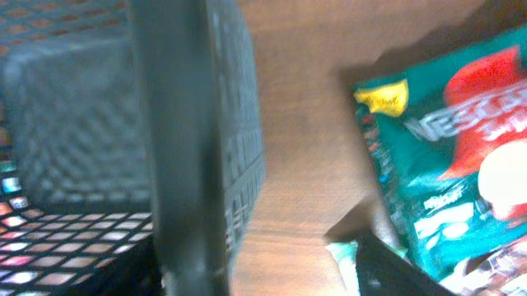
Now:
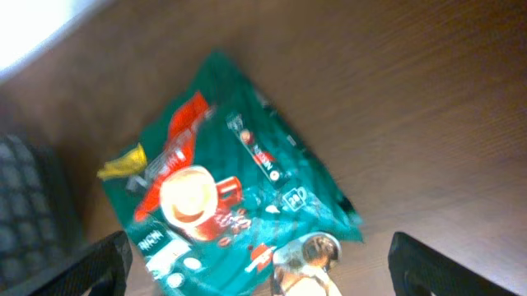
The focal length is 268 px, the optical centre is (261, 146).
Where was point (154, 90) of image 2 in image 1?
[416, 21]
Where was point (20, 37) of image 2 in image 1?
out of view
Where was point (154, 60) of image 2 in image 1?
out of view
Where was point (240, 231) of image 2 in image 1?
out of view
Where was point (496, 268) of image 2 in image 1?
out of view
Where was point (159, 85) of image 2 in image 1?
[426, 16]
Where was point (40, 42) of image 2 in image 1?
out of view
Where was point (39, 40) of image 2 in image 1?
out of view
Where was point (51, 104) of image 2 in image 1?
out of view
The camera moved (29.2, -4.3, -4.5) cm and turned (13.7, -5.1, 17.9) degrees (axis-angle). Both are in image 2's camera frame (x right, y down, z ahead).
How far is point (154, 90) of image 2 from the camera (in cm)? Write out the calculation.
In image 1: (416, 21)
Lens distortion: small
Corrected for the turn = (416, 21) rotated by (-13.7, 5.1, -17.9) degrees = (397, 46)
Disparity in x = 397 - 154 = 243 px
Pixels from centre = 397 - 261 = 136 px
Depth = (focal length * move right - pixels from centre * move ahead) / disparity = (268 * 29.2 - 136 * (-4.5)) / 243 = (7825.6 - (-612)) / 243 = 8437.6 / 243 = 34.7 cm
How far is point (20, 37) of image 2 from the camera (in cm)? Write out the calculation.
In image 1: out of view, so can't triangulate
Depth ~ 38.7 cm
